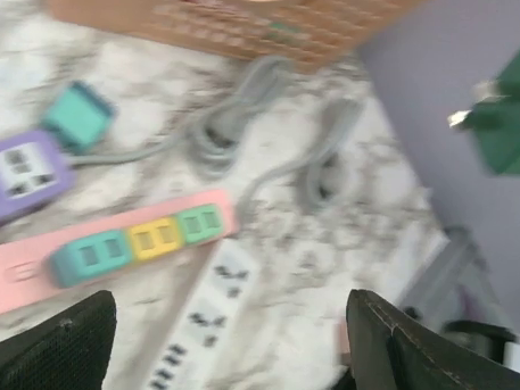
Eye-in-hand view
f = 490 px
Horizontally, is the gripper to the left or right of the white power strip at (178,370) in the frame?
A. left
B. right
B

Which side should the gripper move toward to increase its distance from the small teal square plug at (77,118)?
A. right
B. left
A

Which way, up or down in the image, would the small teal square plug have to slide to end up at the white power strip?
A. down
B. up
A

